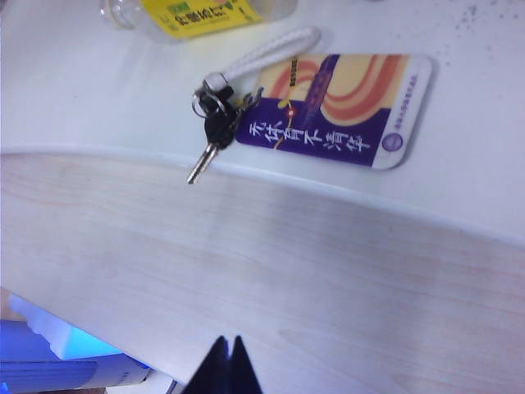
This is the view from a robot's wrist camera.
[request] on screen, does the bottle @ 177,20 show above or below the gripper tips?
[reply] above
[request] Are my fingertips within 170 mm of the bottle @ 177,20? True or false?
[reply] false
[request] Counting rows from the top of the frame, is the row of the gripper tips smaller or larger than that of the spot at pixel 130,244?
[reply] larger
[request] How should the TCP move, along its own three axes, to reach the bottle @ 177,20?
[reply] left by 64 mm / up by 47 mm / forward by 249 mm
